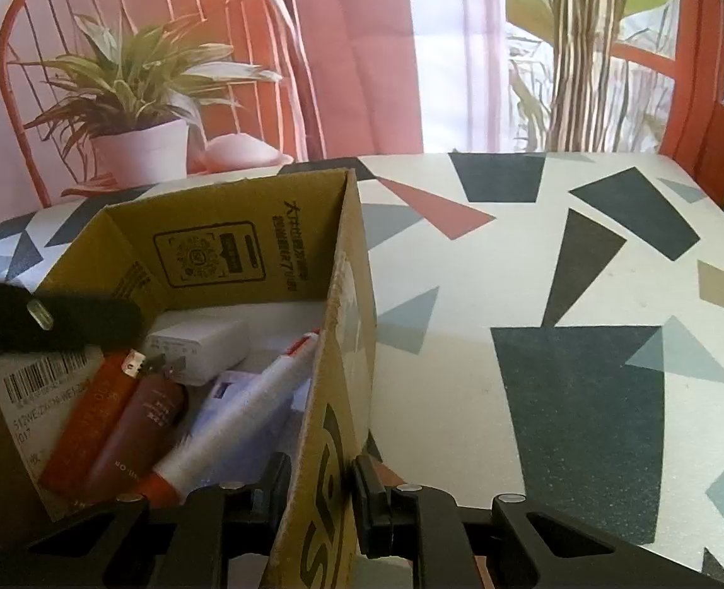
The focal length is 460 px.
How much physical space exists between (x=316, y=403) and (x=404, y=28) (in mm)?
511

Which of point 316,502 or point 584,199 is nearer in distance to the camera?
point 316,502

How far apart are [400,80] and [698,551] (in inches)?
21.33

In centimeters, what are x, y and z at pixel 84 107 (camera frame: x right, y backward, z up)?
(-35.3, -50.9, 25.9)

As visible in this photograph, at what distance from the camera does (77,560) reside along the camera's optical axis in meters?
0.06

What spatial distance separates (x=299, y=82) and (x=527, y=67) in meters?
0.27

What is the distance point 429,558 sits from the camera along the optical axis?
65mm

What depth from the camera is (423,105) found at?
552mm

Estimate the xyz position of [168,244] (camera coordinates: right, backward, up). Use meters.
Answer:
(-0.119, -0.278, 0.034)

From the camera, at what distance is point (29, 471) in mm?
170

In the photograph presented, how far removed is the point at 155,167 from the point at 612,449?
59.4cm

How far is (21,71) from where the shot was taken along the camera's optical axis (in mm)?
463

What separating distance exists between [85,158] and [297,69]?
1.032ft

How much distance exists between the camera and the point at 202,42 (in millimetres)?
470

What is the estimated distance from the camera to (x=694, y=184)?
0.45 m

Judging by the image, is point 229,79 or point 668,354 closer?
point 668,354

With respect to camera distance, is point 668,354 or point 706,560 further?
point 668,354

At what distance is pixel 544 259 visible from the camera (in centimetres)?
35.0

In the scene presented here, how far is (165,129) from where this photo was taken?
539 mm

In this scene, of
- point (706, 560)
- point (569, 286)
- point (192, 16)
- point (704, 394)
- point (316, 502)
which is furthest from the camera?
point (192, 16)

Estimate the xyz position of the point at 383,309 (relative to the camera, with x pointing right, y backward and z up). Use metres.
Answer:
(0.015, -0.323, -0.010)

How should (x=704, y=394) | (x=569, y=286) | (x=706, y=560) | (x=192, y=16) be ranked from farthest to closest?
(x=192, y=16)
(x=569, y=286)
(x=704, y=394)
(x=706, y=560)

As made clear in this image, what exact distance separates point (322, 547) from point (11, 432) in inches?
6.40
